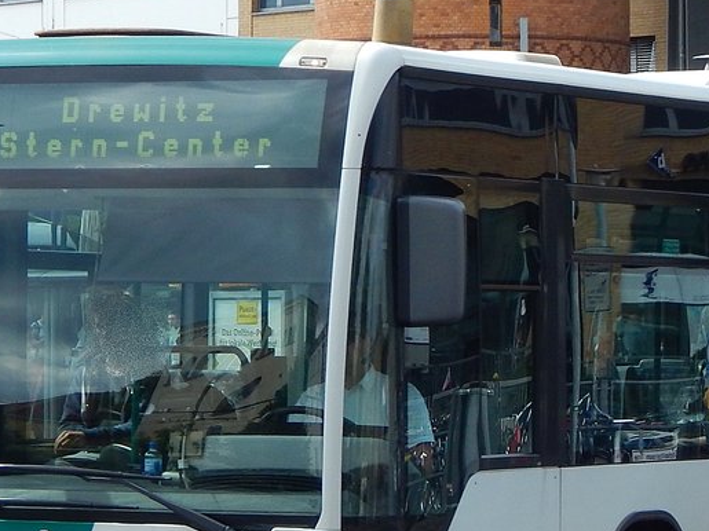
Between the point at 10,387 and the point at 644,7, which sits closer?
the point at 10,387

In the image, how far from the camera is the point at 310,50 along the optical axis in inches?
377

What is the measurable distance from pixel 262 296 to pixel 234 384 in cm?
31

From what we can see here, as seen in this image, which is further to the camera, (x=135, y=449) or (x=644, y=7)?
(x=644, y=7)

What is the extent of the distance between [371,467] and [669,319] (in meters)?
2.18

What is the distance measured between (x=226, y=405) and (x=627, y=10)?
4232cm

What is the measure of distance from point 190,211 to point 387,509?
1.22 meters

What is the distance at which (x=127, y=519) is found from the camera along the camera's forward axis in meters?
9.41

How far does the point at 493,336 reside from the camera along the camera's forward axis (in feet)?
32.6

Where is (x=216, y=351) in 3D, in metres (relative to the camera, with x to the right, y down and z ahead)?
(-0.47, 0.29, 9.33)

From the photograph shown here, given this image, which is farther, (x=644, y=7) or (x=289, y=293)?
(x=644, y=7)

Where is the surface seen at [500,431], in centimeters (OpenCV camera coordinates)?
(53, 60, 996)

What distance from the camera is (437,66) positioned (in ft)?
31.9

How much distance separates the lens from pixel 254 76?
31.4 ft

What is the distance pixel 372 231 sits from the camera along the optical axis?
30.7 feet

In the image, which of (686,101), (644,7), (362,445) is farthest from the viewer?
(644,7)

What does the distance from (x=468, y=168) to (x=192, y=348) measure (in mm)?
1272

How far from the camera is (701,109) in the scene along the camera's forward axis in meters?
11.4

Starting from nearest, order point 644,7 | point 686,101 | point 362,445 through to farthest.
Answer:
1. point 362,445
2. point 686,101
3. point 644,7

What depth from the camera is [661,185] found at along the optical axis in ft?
36.3

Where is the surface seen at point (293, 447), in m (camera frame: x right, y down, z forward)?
(-0.20, 0.61, 9.24)

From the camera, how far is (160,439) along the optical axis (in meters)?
9.41

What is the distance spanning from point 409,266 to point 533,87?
50.3 inches
